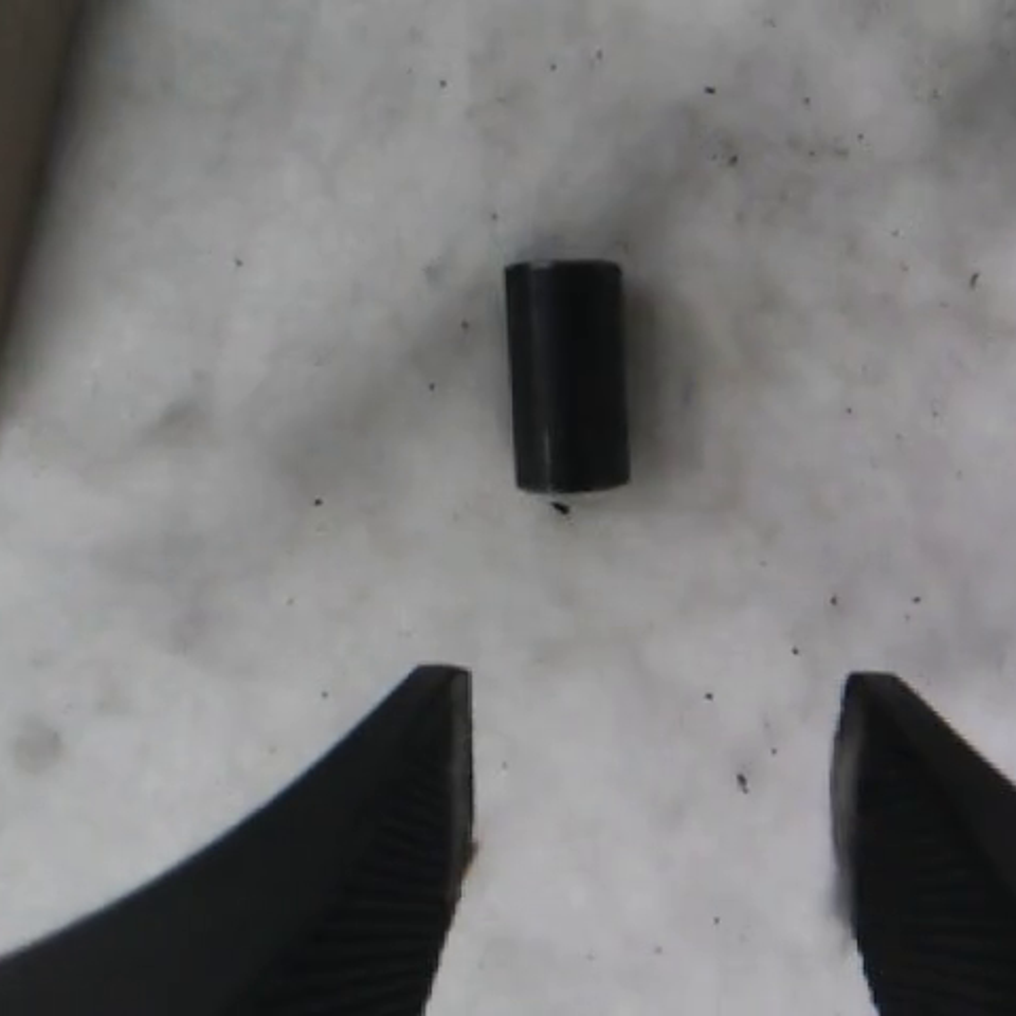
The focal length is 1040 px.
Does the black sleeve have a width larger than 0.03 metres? no
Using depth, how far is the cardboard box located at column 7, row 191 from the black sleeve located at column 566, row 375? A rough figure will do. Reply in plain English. The distance from the cardboard box to the black sleeve is 0.08 metres.
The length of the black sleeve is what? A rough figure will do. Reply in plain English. The object referred to as the black sleeve is roughly 0.03 metres long.
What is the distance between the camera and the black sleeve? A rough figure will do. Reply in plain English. The camera is separated from the black sleeve by 0.15 metres.
